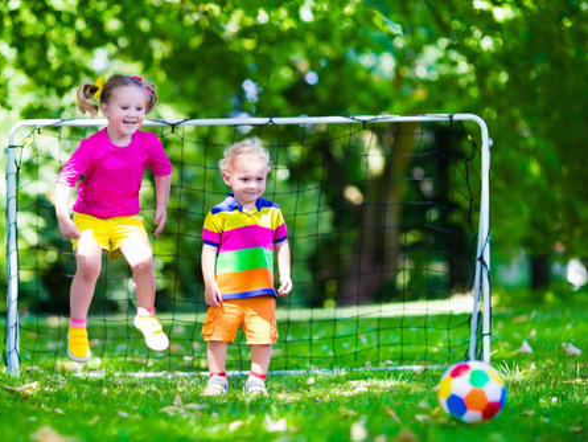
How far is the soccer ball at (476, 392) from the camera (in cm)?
301.6
